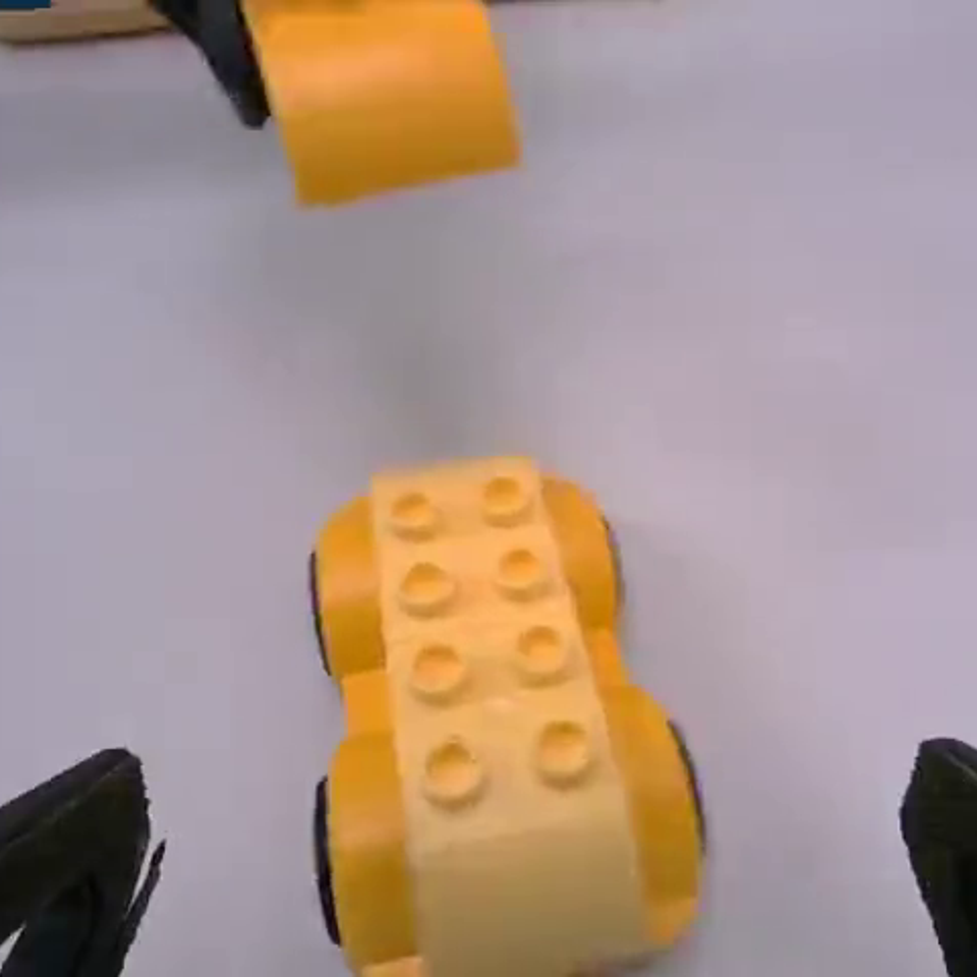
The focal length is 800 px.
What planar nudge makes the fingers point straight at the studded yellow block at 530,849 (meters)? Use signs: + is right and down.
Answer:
(0.000, 0.022)
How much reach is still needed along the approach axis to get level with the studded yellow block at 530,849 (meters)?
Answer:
0.010
